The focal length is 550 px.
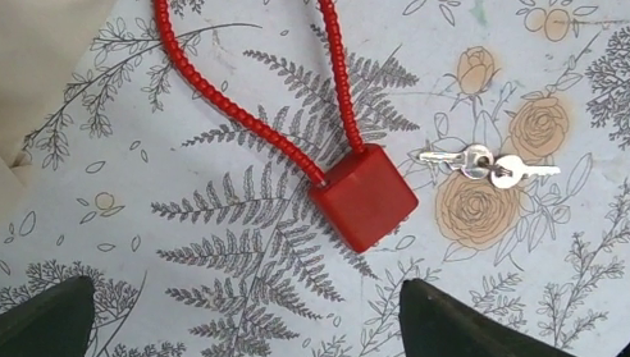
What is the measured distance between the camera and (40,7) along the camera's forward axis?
15.4cm

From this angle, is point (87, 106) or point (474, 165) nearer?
point (87, 106)

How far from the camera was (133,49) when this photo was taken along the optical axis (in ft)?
0.680

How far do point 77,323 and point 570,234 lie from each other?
0.727 ft

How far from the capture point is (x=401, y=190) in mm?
222

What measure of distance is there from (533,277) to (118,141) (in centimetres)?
19.5

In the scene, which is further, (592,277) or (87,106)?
(592,277)

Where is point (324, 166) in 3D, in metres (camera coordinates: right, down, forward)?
(0.003, -0.005, 0.232)

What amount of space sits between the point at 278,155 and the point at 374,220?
0.154 ft

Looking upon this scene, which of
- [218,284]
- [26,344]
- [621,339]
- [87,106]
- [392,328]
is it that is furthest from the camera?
[621,339]

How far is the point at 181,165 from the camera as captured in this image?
0.718ft

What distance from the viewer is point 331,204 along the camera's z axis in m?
0.215

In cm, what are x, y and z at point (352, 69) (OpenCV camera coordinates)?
(1.4, -4.3, 22.8)

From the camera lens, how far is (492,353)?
95 mm

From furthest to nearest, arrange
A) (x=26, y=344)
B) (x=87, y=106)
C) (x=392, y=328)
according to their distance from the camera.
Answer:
(x=392, y=328) > (x=87, y=106) > (x=26, y=344)

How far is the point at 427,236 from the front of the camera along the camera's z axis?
24.8cm

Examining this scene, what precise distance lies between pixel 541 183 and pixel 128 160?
0.587 feet

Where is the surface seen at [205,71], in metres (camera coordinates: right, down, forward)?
(-0.043, -0.042, 0.215)

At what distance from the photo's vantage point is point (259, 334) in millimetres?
239

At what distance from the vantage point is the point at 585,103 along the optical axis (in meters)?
0.253

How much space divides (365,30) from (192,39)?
6.8cm

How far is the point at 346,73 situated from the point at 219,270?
96 millimetres

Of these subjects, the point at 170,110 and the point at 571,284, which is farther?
the point at 571,284
